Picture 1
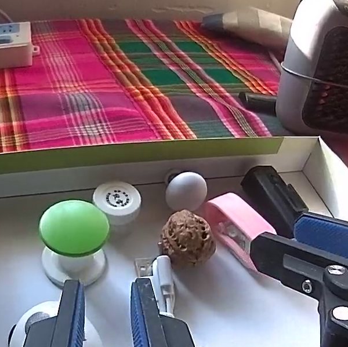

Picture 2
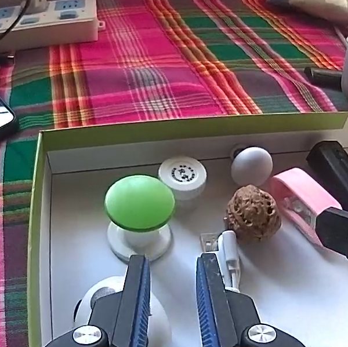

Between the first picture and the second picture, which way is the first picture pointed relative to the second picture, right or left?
right
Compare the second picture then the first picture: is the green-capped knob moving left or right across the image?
left
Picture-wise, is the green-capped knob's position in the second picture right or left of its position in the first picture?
right
